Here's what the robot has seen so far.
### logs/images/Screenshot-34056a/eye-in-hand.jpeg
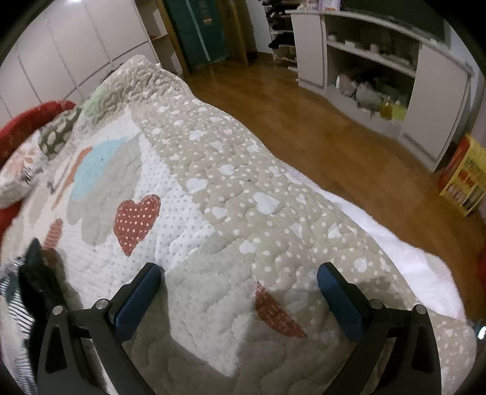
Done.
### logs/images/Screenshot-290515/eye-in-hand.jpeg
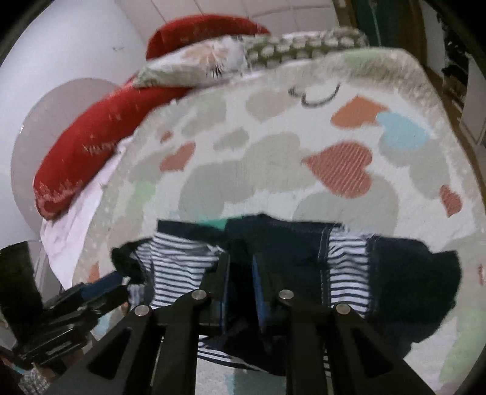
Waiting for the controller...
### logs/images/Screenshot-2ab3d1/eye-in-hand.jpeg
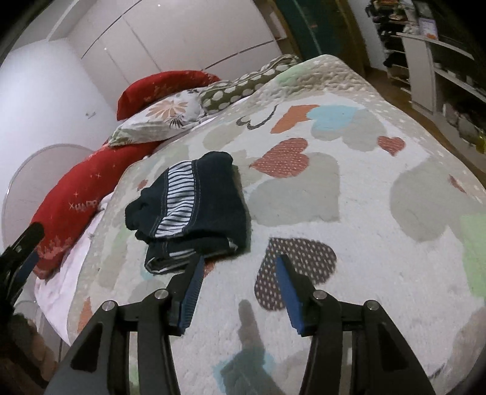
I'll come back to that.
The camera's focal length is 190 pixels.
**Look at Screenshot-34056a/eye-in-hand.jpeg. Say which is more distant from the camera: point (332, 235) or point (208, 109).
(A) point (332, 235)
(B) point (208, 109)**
(B)

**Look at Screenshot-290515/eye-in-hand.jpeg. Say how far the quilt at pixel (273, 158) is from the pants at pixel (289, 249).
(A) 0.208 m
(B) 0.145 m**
(B)

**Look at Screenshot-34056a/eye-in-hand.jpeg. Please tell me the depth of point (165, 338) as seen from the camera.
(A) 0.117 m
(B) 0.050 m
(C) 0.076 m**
(C)

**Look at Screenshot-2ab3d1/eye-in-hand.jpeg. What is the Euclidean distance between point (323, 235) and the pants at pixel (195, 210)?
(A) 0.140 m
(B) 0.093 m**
(A)

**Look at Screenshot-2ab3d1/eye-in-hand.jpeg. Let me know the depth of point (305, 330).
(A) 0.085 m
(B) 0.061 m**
(B)

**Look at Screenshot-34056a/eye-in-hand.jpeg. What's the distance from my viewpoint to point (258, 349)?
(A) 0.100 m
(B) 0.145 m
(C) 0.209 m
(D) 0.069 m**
(D)

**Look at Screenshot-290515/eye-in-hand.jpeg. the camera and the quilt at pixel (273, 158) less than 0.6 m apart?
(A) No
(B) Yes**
(B)

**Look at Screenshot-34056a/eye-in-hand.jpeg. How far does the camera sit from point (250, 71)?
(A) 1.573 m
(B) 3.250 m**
(A)

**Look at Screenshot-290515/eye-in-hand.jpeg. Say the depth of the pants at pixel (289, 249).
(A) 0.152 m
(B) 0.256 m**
(A)

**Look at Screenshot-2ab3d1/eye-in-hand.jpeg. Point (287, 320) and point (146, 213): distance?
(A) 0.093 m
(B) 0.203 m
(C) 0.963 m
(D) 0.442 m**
(B)

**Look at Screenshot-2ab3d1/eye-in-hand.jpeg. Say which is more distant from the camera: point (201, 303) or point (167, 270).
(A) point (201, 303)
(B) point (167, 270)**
(B)

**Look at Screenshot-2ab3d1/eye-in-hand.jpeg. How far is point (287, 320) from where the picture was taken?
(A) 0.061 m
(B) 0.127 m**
(B)

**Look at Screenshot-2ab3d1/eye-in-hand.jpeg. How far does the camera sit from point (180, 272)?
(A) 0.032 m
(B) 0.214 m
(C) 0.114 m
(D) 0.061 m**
(B)

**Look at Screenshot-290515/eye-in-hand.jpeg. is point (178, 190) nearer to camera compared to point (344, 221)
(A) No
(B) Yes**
(A)

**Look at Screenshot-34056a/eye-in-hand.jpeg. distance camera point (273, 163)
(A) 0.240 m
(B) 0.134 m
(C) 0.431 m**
(B)

